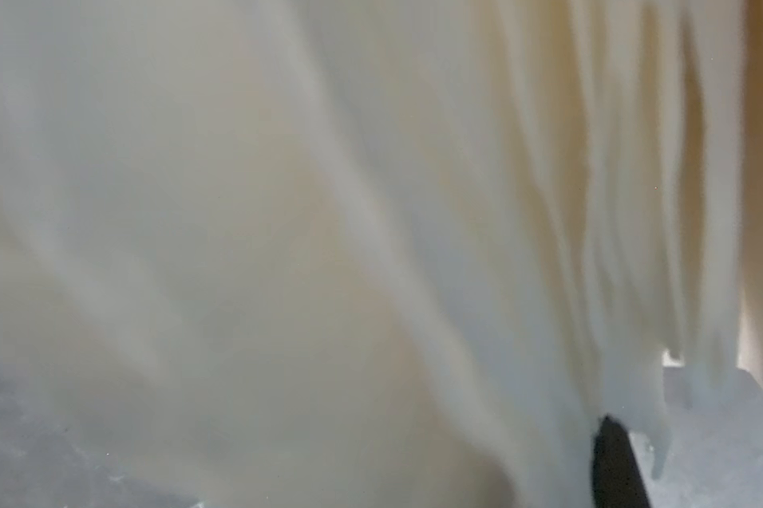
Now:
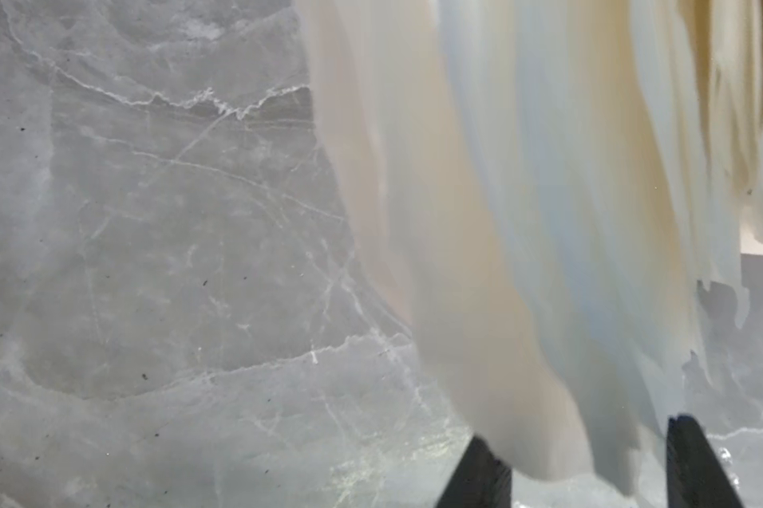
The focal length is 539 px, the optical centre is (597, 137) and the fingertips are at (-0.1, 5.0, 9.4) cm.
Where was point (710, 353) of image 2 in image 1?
[664, 479]
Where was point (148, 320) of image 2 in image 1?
[1, 477]
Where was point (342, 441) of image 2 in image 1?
out of view
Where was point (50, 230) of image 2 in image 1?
out of view
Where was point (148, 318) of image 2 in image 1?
[1, 475]
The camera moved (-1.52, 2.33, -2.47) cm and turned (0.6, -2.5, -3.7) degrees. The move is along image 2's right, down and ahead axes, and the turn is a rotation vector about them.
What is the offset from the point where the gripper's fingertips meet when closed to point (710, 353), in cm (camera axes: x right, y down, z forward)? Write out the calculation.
In image 1: (664, 479)
Lens distortion: small
Corrected for the turn = (664, 479) rotated by (-0.6, 2.5, 3.7) degrees = (666, 493)
Shift in y = 493 − 353 = 140 px
Pixels from centre = 493 − 137 = 356 px
Depth = (focal length × move down − pixels from centre × move ahead) ÷ shift = (539 × 2.33 − 356 × (-2.47)) ÷ 140 = (1255.87 − (-879.32)) ÷ 140 = 2135.19 ÷ 140 = 15.3 cm
Right of the camera ≈ 3.2 cm
Down from the camera ≈ 5.8 cm
From the fingertips = (right, down, depth) − fingertips = (3.2, 5.8, 15.3) − (-0.1, 5.0, 9.4) = (3.3, 0.8, 5.9) cm
Is that point where the fingertips would close? no
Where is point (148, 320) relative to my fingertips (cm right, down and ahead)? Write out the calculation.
In image 1: (1, 477)
Lens distortion: small
Corrected for the turn = (1, 477) rotated by (-0.6, 2.5, 3.7) degrees = (28, 432)
Shift in x = 28 − 148 = -120 px
Pixels from centre = 28 − 597 = -569 px
Depth = (focal length × move right − pixels from centre × move ahead) ÷ shift = (539 × (-1.52) − (-569) × (-2.47)) ÷ (-120) = (-819.28 − 1405.43) ÷ (-120) = -2224.71 ÷ (-120) = 18.5 cm
Right of the camera ≈ -15.4 cm
Down from the camera ≈ 6.0 cm
From the fingertips = (right, down, depth) − fingertips = (-15.4, 6.0, 18.5) − (-0.1, 5.0, 9.4) = (-15.3, 1.0, 9.1) cm
Is that point where the fingertips would close? no
